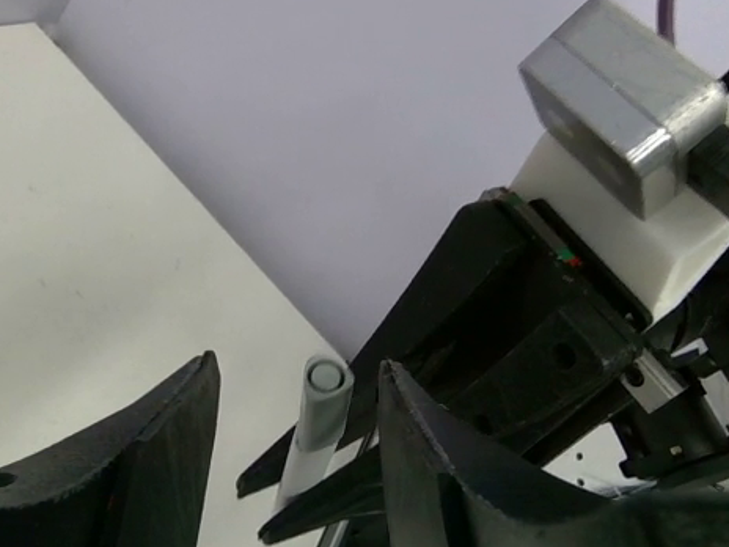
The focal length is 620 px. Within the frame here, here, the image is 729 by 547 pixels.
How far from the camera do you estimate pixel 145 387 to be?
60.9 centimetres

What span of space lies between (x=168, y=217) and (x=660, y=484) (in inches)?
24.02

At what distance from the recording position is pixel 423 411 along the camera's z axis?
107mm

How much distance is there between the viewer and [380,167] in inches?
31.68

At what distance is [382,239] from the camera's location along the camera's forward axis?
847 mm

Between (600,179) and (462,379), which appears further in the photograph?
(462,379)

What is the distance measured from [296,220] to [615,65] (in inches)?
29.29

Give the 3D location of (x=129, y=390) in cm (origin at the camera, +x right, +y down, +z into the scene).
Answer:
(-23.4, 11.6, 59.2)

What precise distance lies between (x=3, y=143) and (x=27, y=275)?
0.556 feet

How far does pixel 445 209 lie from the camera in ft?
2.648

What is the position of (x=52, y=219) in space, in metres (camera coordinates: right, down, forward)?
(-0.334, -0.058, 0.637)

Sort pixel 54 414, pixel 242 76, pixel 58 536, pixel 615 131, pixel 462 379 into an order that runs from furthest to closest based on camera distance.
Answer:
pixel 242 76 > pixel 54 414 > pixel 462 379 > pixel 615 131 > pixel 58 536

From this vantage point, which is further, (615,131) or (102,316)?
(102,316)

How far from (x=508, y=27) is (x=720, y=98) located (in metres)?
0.622

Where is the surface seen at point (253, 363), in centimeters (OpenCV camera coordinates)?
(-13.6, 11.1, 74.5)

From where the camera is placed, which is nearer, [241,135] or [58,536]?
[58,536]

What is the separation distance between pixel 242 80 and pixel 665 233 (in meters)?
0.723

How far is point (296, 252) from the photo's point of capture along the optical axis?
0.888m

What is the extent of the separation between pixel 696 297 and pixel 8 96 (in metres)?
0.728

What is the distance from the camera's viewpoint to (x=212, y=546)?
56.7 centimetres

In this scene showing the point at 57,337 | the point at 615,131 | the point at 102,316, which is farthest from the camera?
the point at 102,316

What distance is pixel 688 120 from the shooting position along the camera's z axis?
132mm

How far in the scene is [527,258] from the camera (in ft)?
0.602
